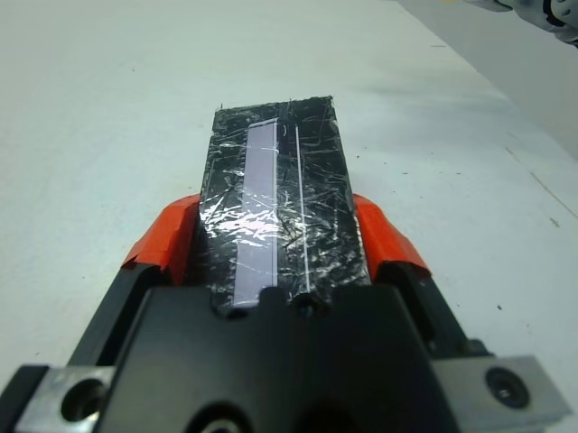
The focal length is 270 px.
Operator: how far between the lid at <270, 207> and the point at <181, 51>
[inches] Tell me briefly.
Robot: Approximately 10.8 in.
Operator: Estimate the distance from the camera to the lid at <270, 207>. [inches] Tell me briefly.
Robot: Approximately 4.2 in.
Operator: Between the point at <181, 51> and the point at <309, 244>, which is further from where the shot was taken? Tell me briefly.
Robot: The point at <181, 51> is more distant.
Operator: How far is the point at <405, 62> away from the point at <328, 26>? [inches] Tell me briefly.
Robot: My estimate is 5.7 in.
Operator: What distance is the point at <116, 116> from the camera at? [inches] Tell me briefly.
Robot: 7.8 in, roughly.
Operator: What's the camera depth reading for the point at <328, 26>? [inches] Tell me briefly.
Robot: That's 14.7 in.
